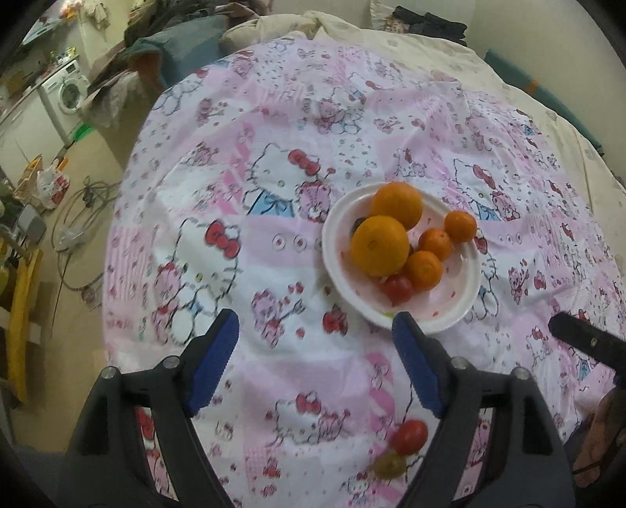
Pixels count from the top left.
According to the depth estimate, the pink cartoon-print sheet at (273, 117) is 13 inches from the camera.
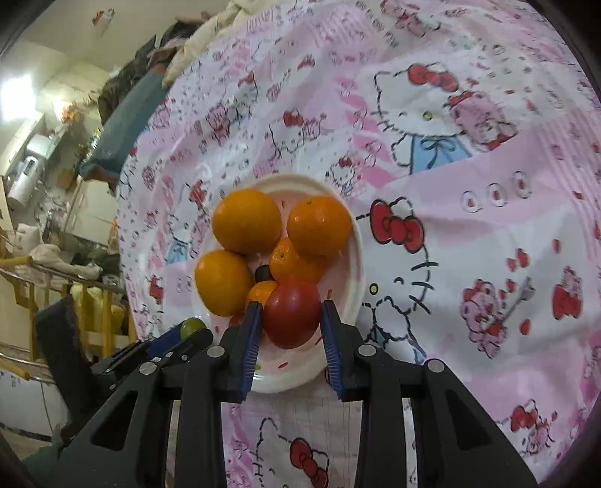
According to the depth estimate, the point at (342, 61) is 8 inches from the camera.
